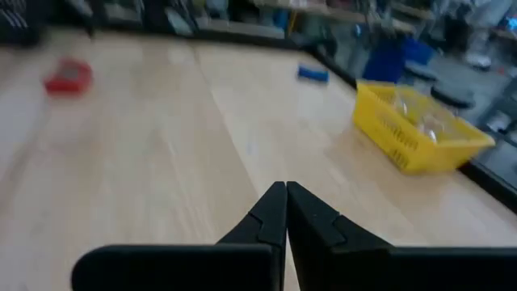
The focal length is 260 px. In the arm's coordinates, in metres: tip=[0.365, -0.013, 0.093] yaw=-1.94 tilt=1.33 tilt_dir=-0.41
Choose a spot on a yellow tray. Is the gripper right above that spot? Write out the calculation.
Yellow tray: pixel (420, 128)
Where the gripper would land: below the image
Gap right in the image: about 0.199 m
Gap up in the image: about 0.199 m
Image right, in the arm's axes = (cos(yaw), sin(yaw)) = (cos(-1.94), sin(-1.94)) = (-0.361, -0.933)
Image up, in the arm's axes = (-sin(yaw), cos(yaw)) = (0.933, -0.361)
Move = gap right * image right + gap up * image up = 0.199 * (-0.361, -0.933) + 0.199 * (0.933, -0.361) = (0.114, -0.258) m
New position = tip + move = (0.365, -0.013) + (0.114, -0.258) = (0.479, -0.271) m
Length of the move = sqrt(0.114^2 + (-0.258)^2) = 0.282 m
Lined up (within 0.02 m)? 0.282 >= 0.02, so no
